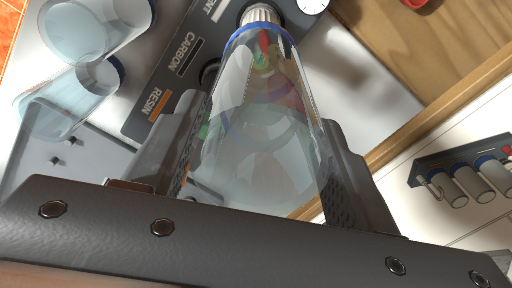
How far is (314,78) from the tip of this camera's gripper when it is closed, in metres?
0.285

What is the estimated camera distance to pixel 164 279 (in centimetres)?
5.0

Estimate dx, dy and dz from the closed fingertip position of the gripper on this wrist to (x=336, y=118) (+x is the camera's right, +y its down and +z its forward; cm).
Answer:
(12.1, -2.7, 29.6)

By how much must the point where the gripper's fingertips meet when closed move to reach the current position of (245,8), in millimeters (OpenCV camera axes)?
(-14, -143, 180)

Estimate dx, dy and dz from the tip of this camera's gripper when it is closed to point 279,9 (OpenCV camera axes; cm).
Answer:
(2.5, -14.2, 18.1)

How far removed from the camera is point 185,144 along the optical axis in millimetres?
104

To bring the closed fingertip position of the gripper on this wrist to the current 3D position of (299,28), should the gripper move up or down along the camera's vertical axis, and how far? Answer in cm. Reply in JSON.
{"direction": "up", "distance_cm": 12.6}

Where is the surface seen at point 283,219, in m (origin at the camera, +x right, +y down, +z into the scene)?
(0.006, 0.017, 0.067)

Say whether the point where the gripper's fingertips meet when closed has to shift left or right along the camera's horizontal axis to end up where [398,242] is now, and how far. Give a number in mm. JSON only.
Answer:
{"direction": "right", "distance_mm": 32}

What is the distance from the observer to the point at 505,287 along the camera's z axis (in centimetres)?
6.6

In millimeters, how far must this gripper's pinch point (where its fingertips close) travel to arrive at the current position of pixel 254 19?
157

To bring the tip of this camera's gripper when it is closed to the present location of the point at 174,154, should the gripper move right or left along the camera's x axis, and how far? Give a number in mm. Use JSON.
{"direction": "left", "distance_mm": 30}

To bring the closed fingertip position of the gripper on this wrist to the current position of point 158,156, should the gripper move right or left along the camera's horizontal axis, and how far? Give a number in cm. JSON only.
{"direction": "left", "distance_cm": 3.4}

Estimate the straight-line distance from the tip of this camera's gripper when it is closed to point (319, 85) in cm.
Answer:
29.0

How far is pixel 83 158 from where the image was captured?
1.619ft

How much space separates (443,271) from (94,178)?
560mm

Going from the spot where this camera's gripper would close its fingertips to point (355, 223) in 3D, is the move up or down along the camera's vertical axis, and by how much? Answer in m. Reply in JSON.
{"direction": "down", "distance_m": 0.037}

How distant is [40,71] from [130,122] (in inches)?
5.63

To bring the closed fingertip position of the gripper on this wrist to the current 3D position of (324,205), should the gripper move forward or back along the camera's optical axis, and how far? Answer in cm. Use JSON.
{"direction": "back", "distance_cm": 3.3}

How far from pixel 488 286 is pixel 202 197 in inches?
19.79
